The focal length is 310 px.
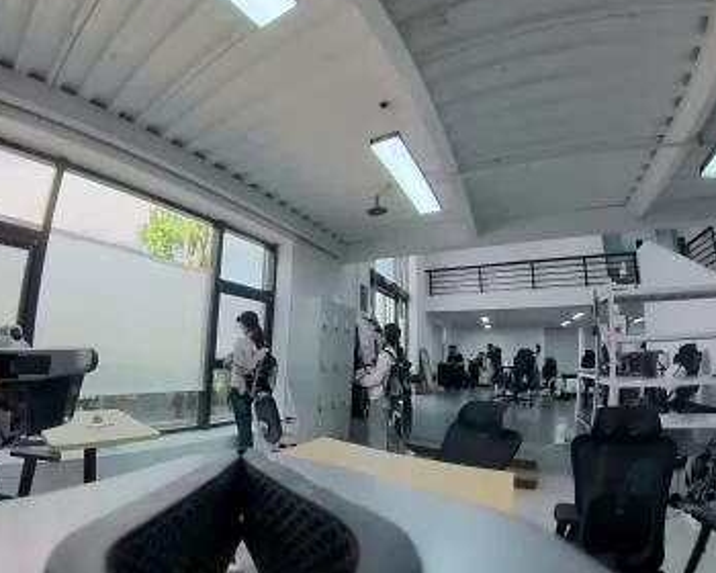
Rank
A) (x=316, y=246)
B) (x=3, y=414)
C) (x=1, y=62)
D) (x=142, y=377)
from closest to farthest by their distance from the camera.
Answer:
1. (x=3, y=414)
2. (x=1, y=62)
3. (x=142, y=377)
4. (x=316, y=246)

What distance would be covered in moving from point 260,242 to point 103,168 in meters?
2.043

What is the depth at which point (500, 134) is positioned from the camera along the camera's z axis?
7.793ft

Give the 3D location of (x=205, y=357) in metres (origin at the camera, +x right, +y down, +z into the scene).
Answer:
(-1.458, 0.706, 2.730)

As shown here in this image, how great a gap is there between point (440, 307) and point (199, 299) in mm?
4466

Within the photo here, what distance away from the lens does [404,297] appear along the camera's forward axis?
570.5cm

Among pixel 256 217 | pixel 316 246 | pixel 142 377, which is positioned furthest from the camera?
pixel 316 246

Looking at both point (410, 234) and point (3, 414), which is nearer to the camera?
point (3, 414)

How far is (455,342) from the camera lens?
6114mm

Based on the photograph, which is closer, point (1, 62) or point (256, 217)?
point (1, 62)

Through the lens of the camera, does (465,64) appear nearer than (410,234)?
Yes

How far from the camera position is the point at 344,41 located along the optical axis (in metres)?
1.517

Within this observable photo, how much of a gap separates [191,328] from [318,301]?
1.390 m

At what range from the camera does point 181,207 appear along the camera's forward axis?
100.19 inches

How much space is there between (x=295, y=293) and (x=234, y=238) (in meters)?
0.984

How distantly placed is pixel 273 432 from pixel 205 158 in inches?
104.00

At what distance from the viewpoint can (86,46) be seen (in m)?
1.055

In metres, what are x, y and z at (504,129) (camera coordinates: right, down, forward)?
(1.169, -1.162, 2.328)

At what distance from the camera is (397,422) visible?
329.6cm

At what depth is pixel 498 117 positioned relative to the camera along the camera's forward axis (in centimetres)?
219.0

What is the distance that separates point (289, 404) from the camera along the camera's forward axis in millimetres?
3321

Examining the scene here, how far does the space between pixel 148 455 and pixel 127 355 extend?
85.0 cm

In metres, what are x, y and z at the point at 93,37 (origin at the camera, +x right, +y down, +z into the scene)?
(-1.302, -1.457, 1.030)
